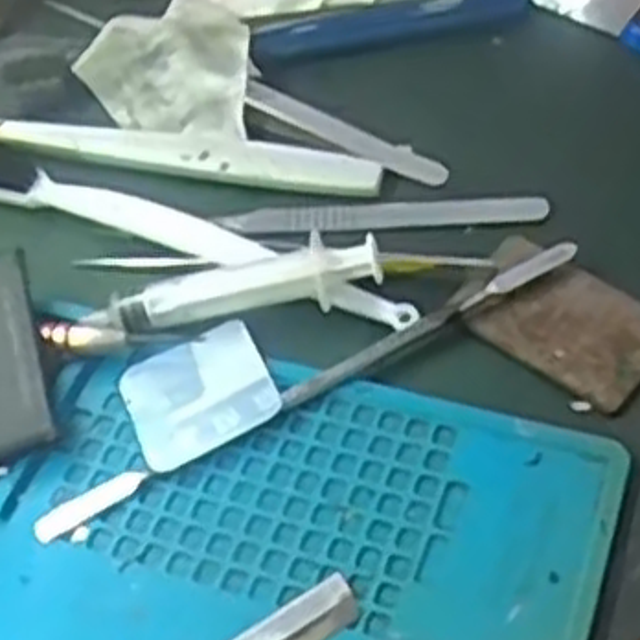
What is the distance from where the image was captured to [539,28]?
43.8cm

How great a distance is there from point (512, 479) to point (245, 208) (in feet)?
0.431

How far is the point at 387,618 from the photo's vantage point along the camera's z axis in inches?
12.06

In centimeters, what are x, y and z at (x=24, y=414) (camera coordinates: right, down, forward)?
(-8.2, 2.6, 33.9)

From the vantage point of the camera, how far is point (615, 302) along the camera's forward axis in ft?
1.142

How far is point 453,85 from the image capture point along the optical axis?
1.513 feet

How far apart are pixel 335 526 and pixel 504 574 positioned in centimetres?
4.7

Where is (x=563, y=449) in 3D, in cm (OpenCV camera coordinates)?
(6.7, 3.5, 32.4)

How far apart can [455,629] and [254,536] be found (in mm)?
60

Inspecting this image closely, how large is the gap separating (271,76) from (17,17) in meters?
0.109

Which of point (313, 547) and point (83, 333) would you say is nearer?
point (313, 547)

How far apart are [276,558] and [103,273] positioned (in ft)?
0.381

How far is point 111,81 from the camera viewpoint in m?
0.409

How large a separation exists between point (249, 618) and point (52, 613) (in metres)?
0.053

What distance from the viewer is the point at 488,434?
0.331 metres

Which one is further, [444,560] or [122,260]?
[122,260]

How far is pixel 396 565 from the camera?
0.313m

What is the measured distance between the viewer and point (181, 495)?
0.334m

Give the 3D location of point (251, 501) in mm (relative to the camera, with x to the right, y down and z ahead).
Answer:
(-19, 50, 330)

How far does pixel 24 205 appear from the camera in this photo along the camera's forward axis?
1.299ft

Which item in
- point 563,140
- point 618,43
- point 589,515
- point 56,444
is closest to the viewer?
point 589,515

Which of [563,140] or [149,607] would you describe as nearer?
[149,607]

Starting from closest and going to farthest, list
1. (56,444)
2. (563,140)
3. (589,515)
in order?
(589,515), (56,444), (563,140)
